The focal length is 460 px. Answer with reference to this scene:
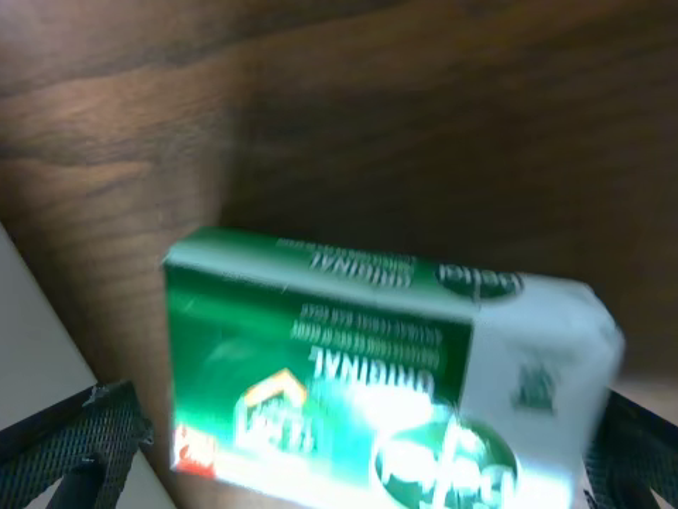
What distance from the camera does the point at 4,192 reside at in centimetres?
12.9

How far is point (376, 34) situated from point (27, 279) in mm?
118

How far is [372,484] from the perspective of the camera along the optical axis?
82 mm

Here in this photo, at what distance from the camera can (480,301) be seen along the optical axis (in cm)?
7.7

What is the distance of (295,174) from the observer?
105 mm

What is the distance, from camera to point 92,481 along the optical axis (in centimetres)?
8.5

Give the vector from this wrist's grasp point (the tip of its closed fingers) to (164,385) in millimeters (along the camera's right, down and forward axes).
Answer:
(-54, 4, 42)

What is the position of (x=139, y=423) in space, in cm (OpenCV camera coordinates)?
(-4.3, 3.6, 9.9)

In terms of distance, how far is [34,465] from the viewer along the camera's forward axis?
0.068m

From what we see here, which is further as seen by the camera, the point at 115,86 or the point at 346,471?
the point at 115,86

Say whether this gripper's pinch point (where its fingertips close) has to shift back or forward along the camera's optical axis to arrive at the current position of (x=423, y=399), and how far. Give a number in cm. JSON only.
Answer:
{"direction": "back", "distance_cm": 1.9}

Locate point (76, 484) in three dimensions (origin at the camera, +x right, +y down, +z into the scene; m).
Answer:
(-0.047, 0.042, 0.084)

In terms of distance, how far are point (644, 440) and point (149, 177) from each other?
0.117m

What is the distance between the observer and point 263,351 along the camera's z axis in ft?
0.274

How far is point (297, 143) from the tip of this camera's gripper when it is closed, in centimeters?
6.1

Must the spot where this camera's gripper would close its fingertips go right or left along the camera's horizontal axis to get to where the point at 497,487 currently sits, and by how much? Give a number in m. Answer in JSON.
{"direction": "right", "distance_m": 0.024}

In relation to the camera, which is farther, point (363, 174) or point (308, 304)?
point (363, 174)

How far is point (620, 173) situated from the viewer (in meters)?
0.088

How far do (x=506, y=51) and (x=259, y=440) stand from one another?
88 millimetres

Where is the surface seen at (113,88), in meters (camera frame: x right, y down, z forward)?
(-0.054, -0.040, 0.111)

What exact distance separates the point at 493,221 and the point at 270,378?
2.20 inches

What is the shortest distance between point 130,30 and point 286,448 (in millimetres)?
97

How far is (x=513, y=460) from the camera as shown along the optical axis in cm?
7.5

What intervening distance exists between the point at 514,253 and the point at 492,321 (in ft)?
0.099
